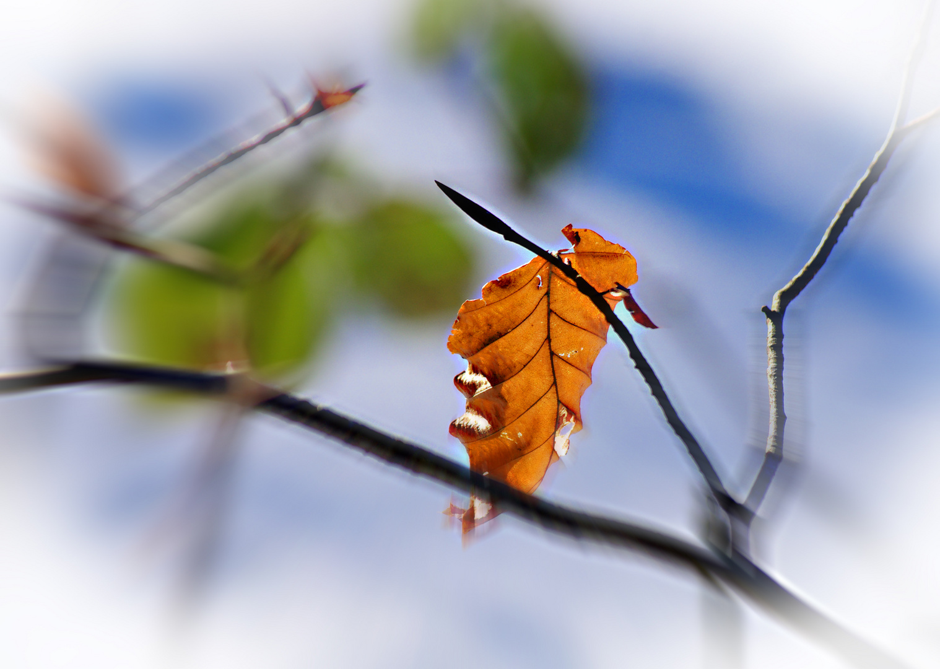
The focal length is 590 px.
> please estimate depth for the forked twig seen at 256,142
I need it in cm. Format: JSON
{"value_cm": 12.2}
